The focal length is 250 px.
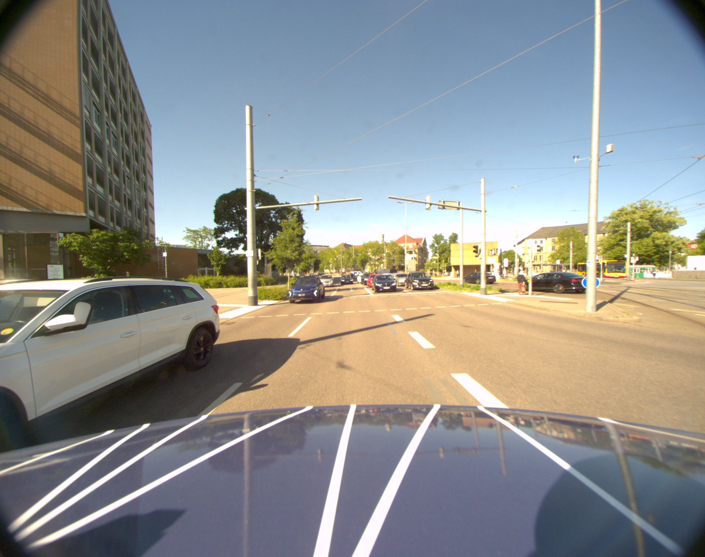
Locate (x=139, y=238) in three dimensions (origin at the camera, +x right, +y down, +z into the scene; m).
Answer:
(-24.44, -4.84, 28.20)

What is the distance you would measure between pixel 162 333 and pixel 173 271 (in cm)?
3546

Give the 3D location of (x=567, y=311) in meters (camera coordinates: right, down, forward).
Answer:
(7.79, 1.09, 9.04)

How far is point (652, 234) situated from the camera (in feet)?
210

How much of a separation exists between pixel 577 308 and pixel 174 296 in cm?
1273

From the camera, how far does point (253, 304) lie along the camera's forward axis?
13.5 m

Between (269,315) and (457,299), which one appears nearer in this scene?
(269,315)

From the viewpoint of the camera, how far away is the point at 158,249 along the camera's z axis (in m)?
31.2

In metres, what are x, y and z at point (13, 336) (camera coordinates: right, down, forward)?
(-3.14, 0.50, 2.29)

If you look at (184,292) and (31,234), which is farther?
(31,234)

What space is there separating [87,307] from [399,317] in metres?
8.43

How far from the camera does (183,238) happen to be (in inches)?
3098

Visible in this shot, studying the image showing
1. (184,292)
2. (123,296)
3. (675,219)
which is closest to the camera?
(123,296)

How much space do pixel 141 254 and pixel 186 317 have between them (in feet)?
98.2

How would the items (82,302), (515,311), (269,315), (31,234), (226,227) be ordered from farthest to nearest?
(226,227) → (31,234) → (269,315) → (515,311) → (82,302)

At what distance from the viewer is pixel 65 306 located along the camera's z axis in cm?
267

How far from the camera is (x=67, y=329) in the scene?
107 inches

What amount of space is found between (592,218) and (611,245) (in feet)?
317

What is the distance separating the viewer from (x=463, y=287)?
71.2 feet

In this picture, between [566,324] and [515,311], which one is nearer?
[566,324]

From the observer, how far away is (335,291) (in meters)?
23.7

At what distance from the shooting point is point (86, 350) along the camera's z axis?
2.65 m

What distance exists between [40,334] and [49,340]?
0.13 metres
